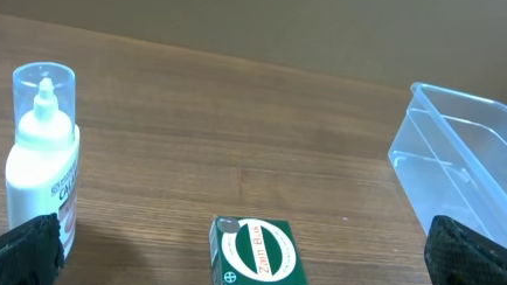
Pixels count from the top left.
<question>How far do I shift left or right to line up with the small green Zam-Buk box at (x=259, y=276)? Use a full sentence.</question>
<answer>Taken left-right from the claw, the small green Zam-Buk box is located 0.4 inches to the right.</answer>
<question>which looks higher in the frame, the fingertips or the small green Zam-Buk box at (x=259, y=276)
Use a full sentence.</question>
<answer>The fingertips are higher in the frame.</answer>
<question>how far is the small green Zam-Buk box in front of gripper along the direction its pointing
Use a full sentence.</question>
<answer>Depth-wise, along the approach, the small green Zam-Buk box lies in front of the fingers by 4.1 inches.</answer>
